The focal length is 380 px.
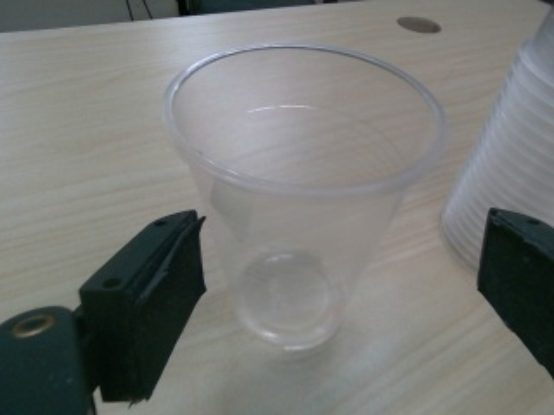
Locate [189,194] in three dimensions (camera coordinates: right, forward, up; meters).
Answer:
(-0.046, 0.205, 0.007)

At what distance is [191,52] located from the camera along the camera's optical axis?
0.325 metres

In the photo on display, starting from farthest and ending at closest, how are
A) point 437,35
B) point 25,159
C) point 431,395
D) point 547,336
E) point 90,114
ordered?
1. point 437,35
2. point 90,114
3. point 25,159
4. point 431,395
5. point 547,336

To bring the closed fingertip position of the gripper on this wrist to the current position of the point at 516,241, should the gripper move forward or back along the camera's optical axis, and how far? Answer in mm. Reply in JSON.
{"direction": "back", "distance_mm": 36}

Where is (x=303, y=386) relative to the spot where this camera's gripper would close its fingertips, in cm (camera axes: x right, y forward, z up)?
(-0.8, 2.5, -5.8)

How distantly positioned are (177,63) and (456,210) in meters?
0.245

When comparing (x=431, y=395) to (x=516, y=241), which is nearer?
(x=516, y=241)

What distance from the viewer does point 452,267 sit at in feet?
0.577

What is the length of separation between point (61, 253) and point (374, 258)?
0.144m

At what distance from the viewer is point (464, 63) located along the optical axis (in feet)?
1.114

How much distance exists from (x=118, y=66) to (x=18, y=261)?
0.612 ft

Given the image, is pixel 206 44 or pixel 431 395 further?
pixel 206 44

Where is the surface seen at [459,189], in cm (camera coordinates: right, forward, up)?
(8.6, 17.2, 0.9)

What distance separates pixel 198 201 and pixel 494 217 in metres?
0.149

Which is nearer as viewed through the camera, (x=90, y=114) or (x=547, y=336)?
(x=547, y=336)

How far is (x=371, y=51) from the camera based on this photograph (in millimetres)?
347

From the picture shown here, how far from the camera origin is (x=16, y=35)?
33.1 centimetres

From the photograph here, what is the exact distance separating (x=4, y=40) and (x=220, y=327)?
321mm

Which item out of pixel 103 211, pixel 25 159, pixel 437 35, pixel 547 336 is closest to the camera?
pixel 547 336

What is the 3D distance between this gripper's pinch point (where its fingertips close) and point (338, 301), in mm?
60

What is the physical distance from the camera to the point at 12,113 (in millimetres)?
251

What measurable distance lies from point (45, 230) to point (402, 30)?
374 millimetres

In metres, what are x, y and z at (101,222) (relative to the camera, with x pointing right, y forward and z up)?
(-0.086, 0.190, -0.007)

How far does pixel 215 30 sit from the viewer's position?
36.1 centimetres

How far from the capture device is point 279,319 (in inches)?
6.13

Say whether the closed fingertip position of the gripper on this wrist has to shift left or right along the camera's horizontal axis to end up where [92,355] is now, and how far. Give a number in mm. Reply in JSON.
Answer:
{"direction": "left", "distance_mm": 50}

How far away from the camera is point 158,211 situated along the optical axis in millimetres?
195
